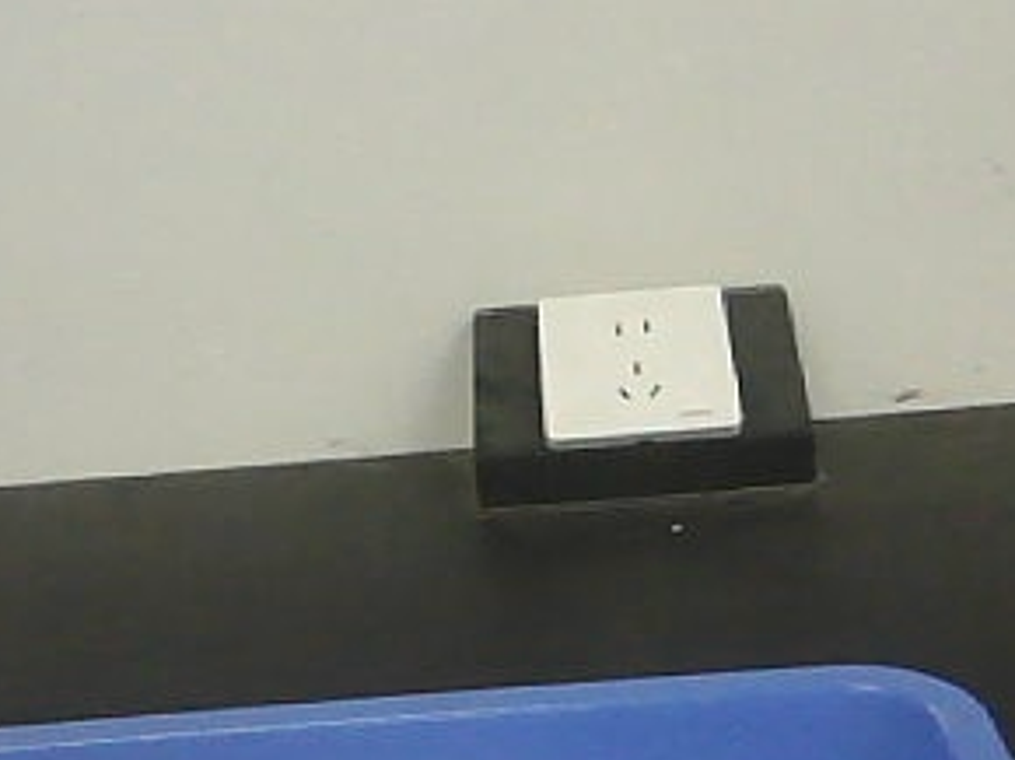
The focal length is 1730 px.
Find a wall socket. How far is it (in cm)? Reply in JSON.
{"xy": [642, 365], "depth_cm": 77.0}
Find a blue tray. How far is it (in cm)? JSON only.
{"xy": [463, 719], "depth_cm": 50.1}
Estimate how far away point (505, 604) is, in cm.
65.5
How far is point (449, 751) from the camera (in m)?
0.503
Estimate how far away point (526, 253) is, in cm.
81.0
